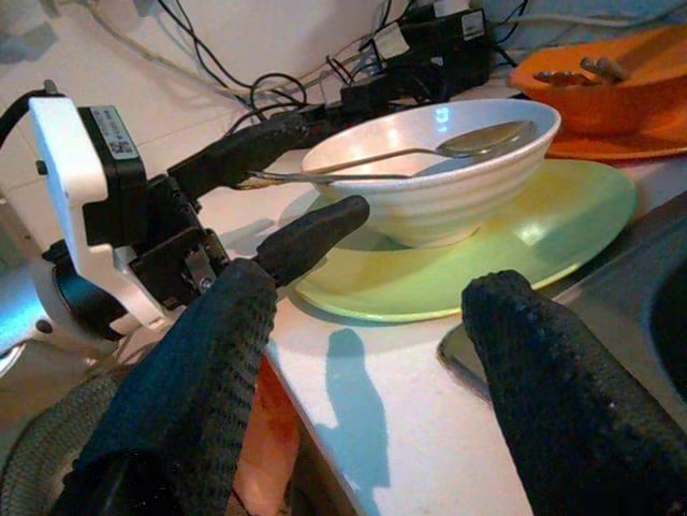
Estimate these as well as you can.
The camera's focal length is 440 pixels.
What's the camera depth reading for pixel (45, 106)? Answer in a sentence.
The camera is 14.7 cm from pixel (45, 106).
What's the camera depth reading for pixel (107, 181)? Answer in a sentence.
The camera is 14.0 cm from pixel (107, 181).
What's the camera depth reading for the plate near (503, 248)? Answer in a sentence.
The camera is 24.7 cm from the plate near (503, 248).
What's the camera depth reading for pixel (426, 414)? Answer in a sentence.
The camera is 17.5 cm from pixel (426, 414).
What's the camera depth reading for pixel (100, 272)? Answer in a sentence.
The camera is 16.1 cm from pixel (100, 272).
